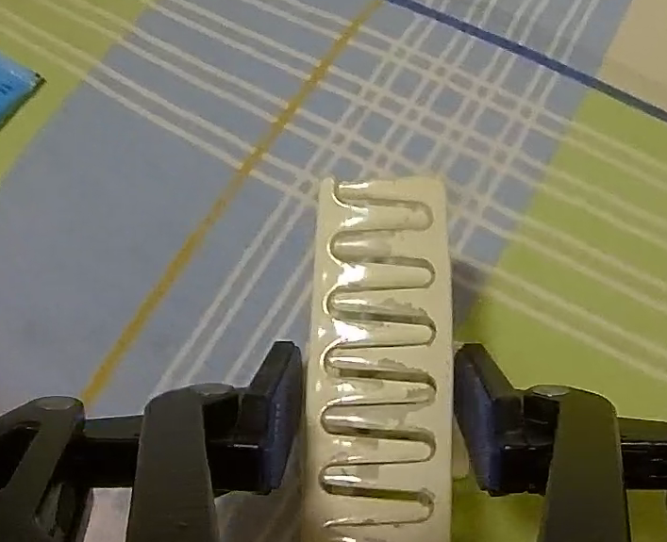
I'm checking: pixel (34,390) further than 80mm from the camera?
yep
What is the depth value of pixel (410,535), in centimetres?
Its depth is about 11.1cm.
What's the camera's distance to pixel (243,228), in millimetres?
Pixel (243,228) sits about 197mm away.
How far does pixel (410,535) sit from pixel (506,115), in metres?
The distance is about 0.132m.
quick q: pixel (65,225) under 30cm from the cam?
yep
